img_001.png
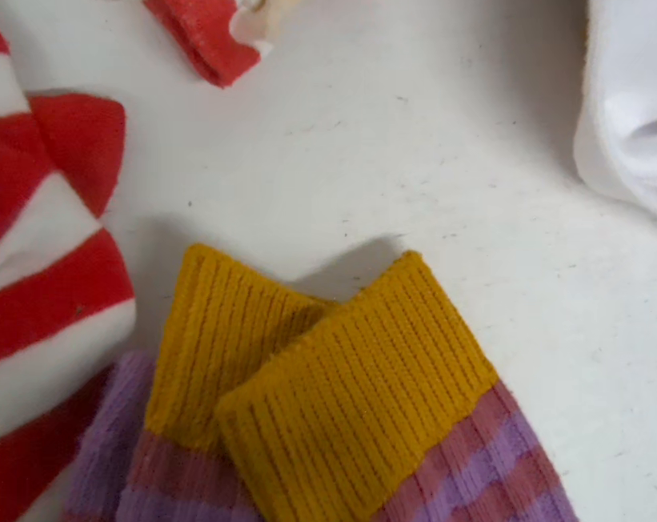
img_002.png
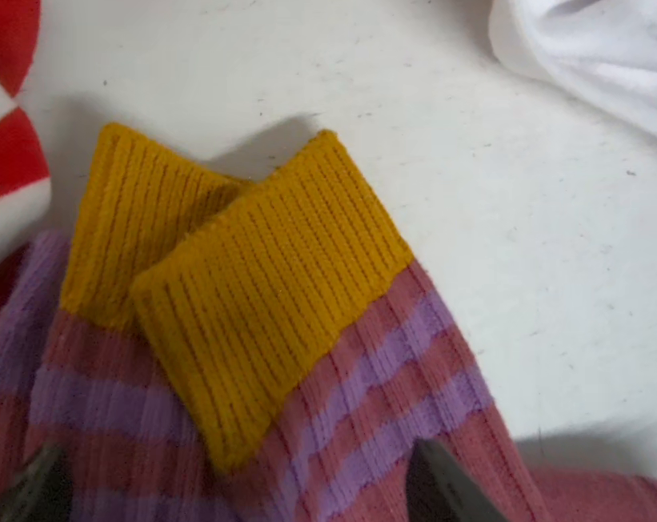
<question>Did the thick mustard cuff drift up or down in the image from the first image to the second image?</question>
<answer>up</answer>
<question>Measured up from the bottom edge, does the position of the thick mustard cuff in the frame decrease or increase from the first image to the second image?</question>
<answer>increase</answer>
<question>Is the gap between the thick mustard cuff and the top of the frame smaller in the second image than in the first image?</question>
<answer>yes</answer>
